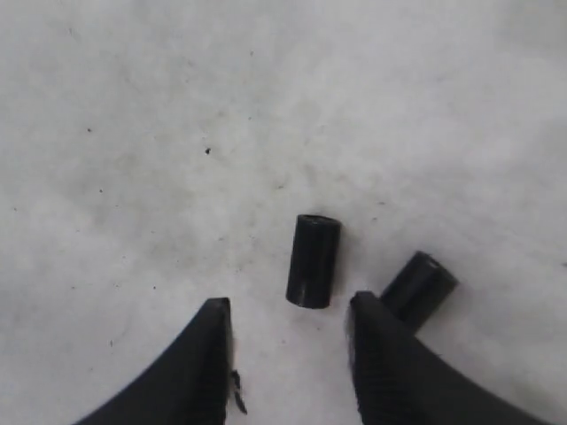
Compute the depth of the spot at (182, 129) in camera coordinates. Roughly 17.4 cm.
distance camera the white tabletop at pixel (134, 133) Roughly 17.8 cm.
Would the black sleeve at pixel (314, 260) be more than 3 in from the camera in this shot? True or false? True.
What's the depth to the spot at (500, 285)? Roughly 15.3 cm.
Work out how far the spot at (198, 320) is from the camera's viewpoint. Roughly 10.1 cm.
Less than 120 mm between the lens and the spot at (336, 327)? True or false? False.
